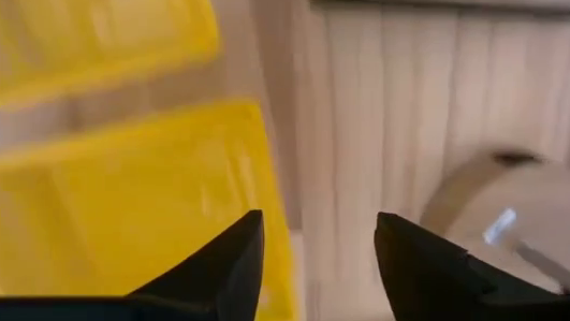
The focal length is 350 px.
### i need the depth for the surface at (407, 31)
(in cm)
roughly 23.4 cm

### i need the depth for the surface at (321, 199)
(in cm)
roughly 26.4 cm

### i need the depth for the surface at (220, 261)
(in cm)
roughly 7.1 cm

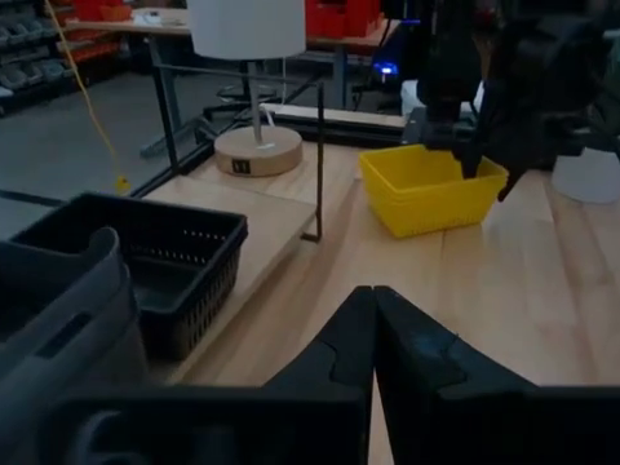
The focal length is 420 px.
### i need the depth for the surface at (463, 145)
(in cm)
roughly 48.0 cm

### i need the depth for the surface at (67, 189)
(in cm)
roughly 255.3 cm

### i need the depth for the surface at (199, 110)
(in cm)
roughly 328.0 cm

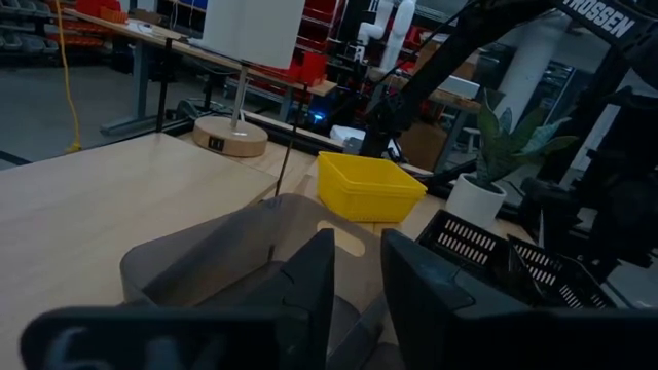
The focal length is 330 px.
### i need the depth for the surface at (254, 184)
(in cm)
roughly 45.5 cm

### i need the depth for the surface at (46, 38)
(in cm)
roughly 341.2 cm

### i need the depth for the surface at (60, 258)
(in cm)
roughly 25.5 cm

